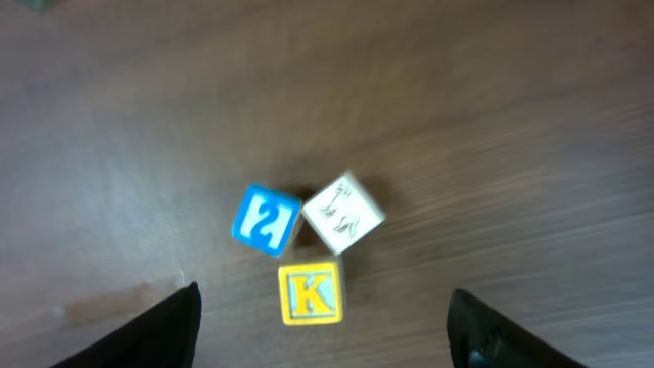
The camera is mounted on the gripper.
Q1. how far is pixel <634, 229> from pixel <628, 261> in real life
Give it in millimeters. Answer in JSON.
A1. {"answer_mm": 17}

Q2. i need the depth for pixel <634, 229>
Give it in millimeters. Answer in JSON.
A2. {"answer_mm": 175}

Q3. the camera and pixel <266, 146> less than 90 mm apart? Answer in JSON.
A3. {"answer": false}

